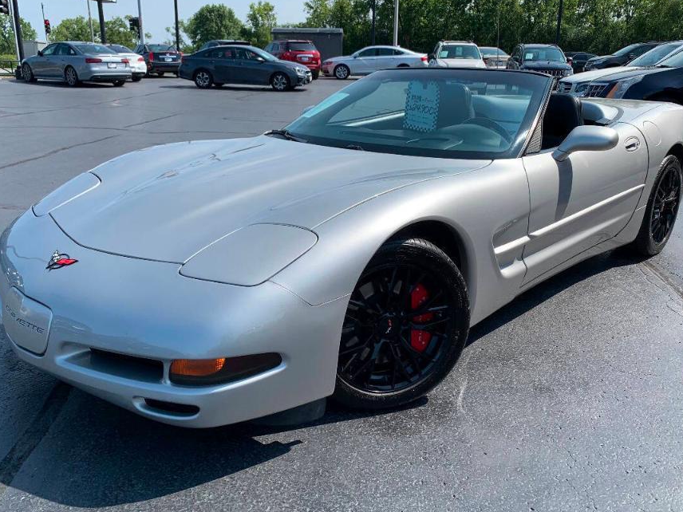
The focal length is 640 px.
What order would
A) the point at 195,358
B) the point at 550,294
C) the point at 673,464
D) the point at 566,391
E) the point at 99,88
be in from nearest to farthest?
1. the point at 195,358
2. the point at 673,464
3. the point at 566,391
4. the point at 550,294
5. the point at 99,88

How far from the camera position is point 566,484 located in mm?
2080

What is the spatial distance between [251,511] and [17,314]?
101 centimetres

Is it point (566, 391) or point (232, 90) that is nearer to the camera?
point (566, 391)

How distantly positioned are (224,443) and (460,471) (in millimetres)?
829

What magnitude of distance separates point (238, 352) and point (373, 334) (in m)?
0.63

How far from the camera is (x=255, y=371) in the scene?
197 centimetres

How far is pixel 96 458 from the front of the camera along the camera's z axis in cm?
218

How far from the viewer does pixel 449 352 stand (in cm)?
255

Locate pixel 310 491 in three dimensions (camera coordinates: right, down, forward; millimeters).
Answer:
(-97, 749, 2041)

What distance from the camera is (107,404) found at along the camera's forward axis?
250cm

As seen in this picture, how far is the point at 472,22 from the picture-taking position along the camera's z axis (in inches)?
2225

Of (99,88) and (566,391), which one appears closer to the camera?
(566,391)

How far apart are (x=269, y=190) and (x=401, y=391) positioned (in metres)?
0.94

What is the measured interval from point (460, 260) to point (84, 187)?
1692 mm

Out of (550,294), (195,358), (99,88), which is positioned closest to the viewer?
(195,358)

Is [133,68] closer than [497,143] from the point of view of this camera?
No

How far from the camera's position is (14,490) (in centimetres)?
202

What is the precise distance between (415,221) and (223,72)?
1977cm

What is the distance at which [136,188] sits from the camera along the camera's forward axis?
272 cm

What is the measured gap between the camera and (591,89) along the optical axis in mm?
9550

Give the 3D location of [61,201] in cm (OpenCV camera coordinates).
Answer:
(-120, -23, 277)

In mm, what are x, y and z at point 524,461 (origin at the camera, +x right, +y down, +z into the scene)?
(631, 707, 2202)
